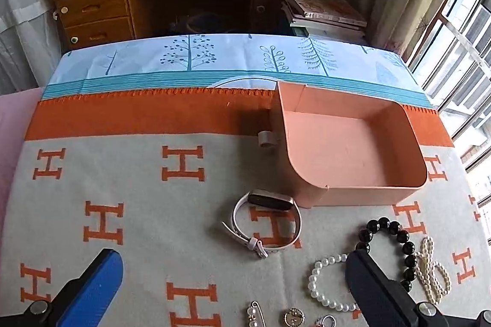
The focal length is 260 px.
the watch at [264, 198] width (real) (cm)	7
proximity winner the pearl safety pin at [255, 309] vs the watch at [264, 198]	pearl safety pin
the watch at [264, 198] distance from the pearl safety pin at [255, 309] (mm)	105
